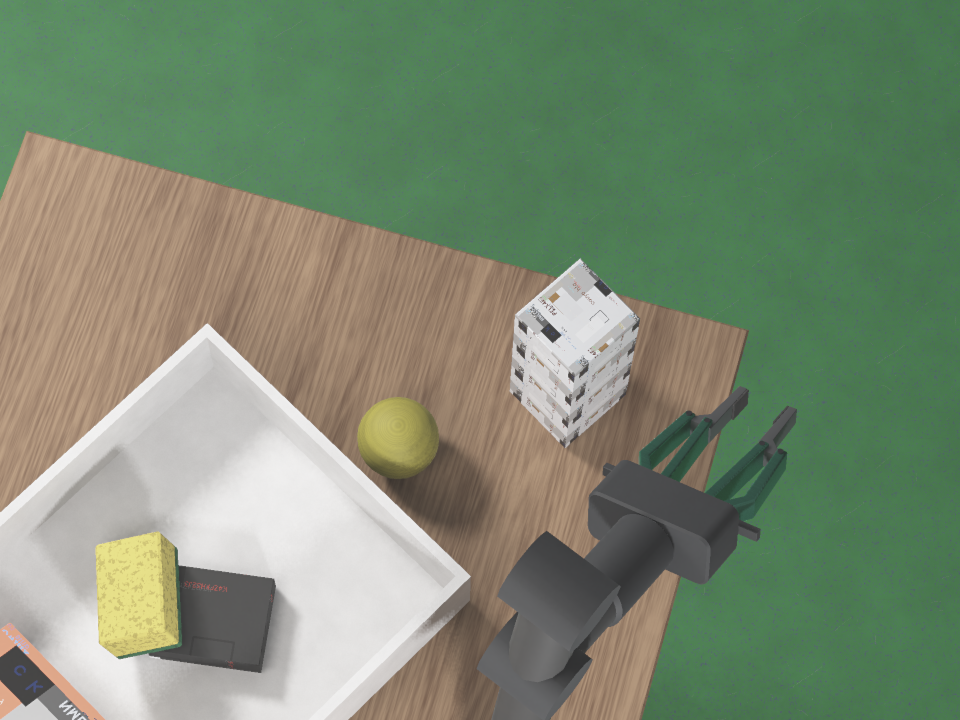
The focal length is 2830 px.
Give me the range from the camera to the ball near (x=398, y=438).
2.27 m
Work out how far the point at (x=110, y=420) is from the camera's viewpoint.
2.26 m
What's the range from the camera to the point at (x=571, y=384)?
2.19 m
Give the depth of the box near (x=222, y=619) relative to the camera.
2.26 m
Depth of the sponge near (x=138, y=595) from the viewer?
2.22 m
